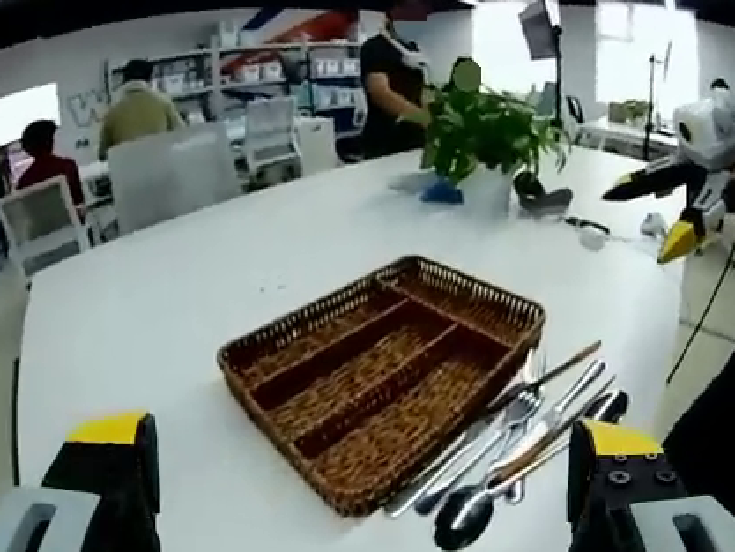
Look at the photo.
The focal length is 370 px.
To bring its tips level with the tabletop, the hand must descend 9in.
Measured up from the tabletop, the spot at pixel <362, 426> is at 0in.
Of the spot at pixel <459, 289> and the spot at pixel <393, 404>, the spot at pixel <459, 289> is higher.
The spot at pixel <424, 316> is 1in above the tabletop.
